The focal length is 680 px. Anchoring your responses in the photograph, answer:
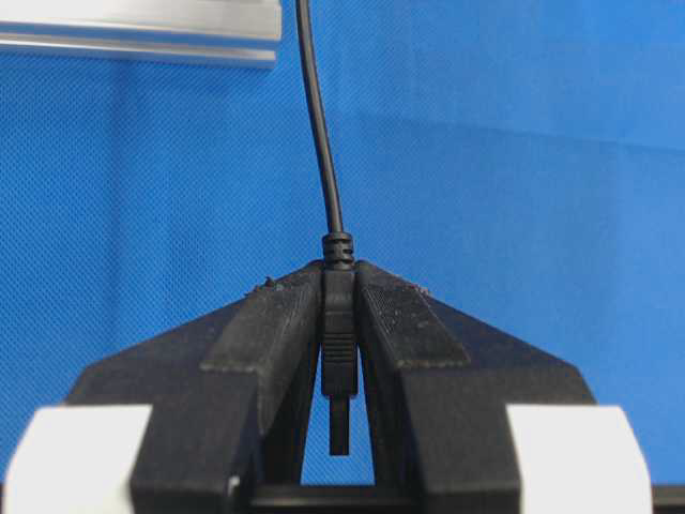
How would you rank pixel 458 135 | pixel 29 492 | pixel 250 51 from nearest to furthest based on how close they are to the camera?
pixel 29 492 → pixel 250 51 → pixel 458 135

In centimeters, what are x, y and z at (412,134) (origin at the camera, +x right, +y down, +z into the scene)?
(3.0, -4.3, 24.6)

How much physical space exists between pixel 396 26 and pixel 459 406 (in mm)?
205

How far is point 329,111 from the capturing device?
0.791ft

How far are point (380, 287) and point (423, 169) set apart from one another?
0.127 meters

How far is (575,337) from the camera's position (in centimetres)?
25.1

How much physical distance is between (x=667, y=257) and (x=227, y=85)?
0.582 feet

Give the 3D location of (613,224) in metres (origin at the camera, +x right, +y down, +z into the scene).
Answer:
(0.107, -0.011, 0.258)

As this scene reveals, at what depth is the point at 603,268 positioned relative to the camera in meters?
0.255

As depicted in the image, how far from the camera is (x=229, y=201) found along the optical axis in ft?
0.755

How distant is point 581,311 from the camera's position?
0.827 ft

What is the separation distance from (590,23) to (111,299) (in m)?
0.206

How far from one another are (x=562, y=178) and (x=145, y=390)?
21.6 centimetres

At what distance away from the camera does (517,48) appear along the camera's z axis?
0.258m

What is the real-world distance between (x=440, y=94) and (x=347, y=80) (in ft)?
0.114

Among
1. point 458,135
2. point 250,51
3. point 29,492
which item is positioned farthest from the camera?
point 458,135

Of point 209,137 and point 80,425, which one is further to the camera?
point 209,137

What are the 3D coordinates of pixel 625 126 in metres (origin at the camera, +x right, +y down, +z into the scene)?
(0.114, -0.049, 0.263)

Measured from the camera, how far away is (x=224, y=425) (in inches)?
2.66

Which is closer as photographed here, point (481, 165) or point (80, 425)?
point (80, 425)

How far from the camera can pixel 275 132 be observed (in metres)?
0.236

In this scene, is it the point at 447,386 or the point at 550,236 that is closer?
the point at 447,386

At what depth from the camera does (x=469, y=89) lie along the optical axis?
0.827 ft
